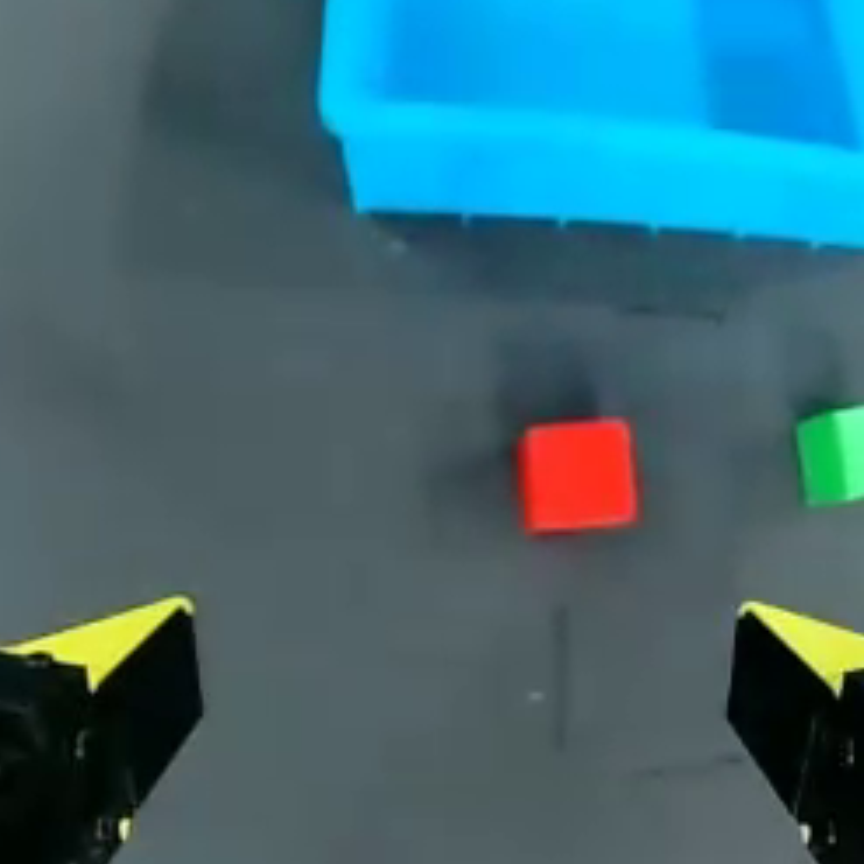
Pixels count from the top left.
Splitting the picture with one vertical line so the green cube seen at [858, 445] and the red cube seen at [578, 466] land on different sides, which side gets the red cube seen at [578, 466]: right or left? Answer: left
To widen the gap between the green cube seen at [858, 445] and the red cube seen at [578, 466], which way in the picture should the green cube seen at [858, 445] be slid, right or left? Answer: right
